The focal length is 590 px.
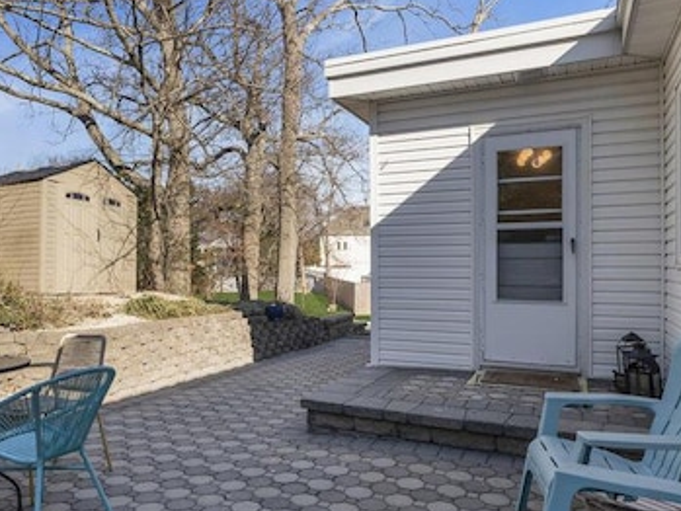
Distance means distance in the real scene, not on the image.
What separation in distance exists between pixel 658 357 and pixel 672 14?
269cm

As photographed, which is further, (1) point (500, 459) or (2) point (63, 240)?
(2) point (63, 240)

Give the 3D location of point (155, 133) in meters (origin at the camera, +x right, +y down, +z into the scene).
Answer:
(-2.87, -1.87, 8.89)

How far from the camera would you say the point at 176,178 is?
914 centimetres

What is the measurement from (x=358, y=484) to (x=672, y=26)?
151 inches

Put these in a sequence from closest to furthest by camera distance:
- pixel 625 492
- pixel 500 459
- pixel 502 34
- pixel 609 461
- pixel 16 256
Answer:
1. pixel 625 492
2. pixel 609 461
3. pixel 500 459
4. pixel 502 34
5. pixel 16 256

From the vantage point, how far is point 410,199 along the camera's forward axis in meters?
5.98

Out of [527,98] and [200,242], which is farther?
[200,242]

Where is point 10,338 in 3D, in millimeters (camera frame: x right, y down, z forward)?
(-2989, 750, 5064)

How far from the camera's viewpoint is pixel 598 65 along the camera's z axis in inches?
205

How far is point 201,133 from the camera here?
999cm

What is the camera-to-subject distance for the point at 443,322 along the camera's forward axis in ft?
19.1

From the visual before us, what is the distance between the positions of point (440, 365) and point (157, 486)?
3194mm

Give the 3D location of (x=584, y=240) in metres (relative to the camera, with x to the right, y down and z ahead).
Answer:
(2.08, -0.12, 5.38)

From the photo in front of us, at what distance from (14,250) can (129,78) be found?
4.20m

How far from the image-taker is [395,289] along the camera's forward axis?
5991mm

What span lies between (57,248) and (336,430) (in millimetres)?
8422

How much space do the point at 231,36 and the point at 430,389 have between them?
624 cm

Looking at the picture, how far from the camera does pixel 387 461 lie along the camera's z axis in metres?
3.86

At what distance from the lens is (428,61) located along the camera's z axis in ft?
17.9

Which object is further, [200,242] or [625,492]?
[200,242]

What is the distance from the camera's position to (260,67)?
9636 mm

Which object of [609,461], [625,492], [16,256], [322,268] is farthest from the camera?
[322,268]
